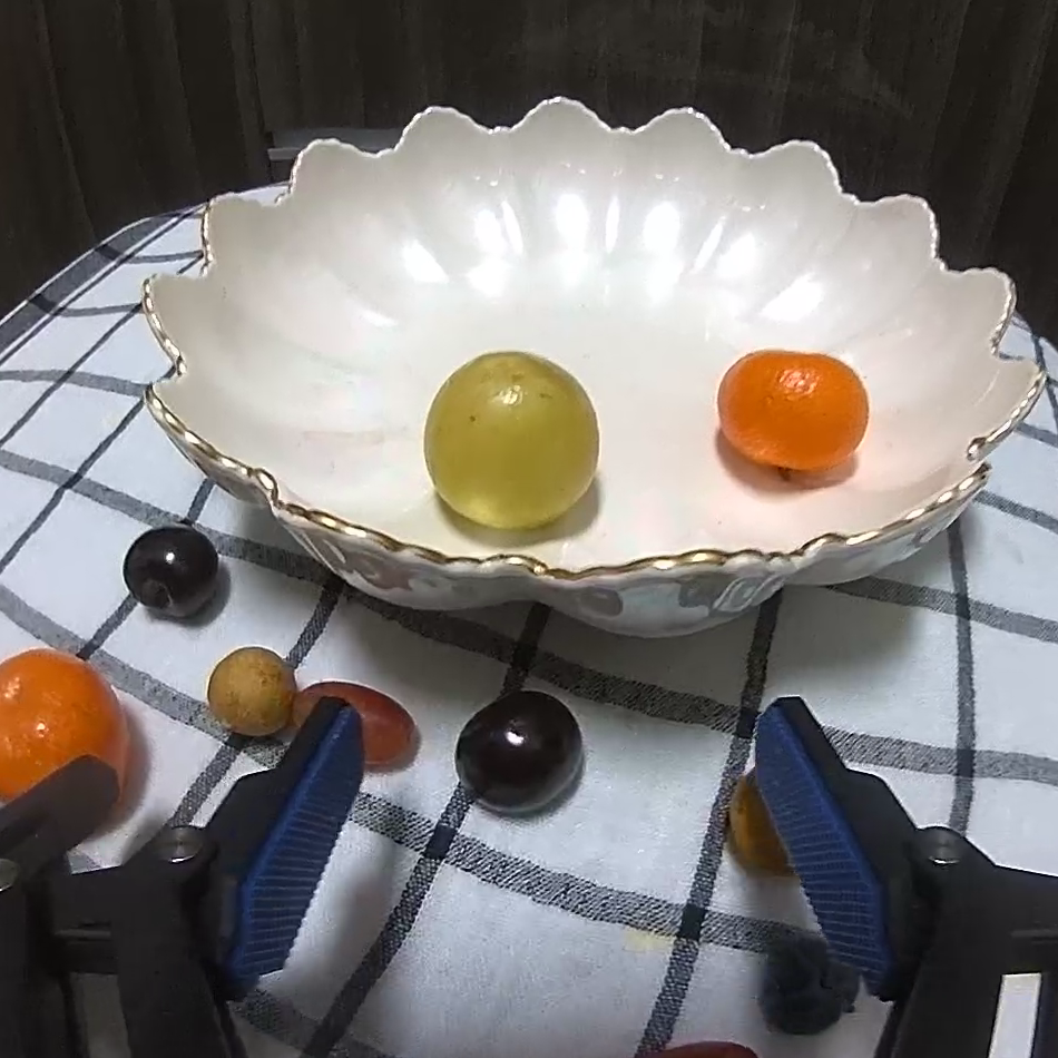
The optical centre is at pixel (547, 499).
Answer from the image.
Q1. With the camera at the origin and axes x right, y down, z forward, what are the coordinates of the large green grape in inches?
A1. -0.5, -0.9, 6.6

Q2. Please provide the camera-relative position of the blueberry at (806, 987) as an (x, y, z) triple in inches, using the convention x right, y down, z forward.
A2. 1.9, 3.6, 4.2

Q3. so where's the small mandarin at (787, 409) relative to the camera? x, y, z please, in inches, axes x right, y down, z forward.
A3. 2.6, -1.3, 7.4

